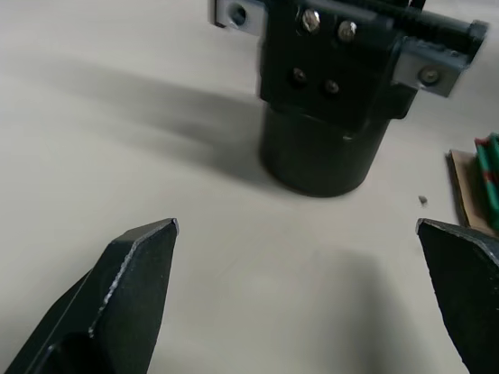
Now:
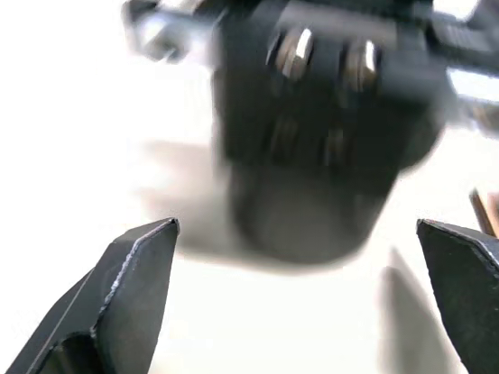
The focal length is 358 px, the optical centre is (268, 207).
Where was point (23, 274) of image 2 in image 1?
[115, 176]
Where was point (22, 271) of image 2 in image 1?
[114, 175]
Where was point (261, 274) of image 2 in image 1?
[279, 194]
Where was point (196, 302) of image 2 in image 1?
[233, 205]
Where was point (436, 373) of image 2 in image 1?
[397, 265]
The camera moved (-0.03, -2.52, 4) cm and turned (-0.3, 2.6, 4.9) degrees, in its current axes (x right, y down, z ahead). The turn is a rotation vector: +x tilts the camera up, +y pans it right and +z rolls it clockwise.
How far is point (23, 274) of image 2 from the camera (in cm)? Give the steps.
Same point in image 1: (115, 176)
Lens distortion: small
With the camera's turn undone = (115, 176) rotated by (0.3, -2.6, -4.9) degrees = (93, 188)
Disparity in y = 188 - 274 = -86 px
Pixels from centre = 188 - 207 = -19 px
Depth = (focal length × move down - pixels from centre × move ahead) / disparity = (358 × (-2.52) - (-19) × 4) / (-86) = (-902.16 - (-76)) / (-86) = -826.16 / (-86) = 9.6 cm
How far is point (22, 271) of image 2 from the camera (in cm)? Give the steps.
Same point in image 1: (114, 175)
Lens distortion: small
With the camera's turn undone = (114, 175) rotated by (0.3, -2.6, -4.9) degrees = (92, 187)
Disparity in y = 187 - 271 = -84 px
Pixels from centre = 187 - 207 = -20 px
Depth = (focal length × move down - pixels from centre × move ahead) / disparity = (358 × (-2.52) - (-20) × 4) / (-84) = (-902.16 - (-80)) / (-84) = -822.16 / (-84) = 9.8 cm
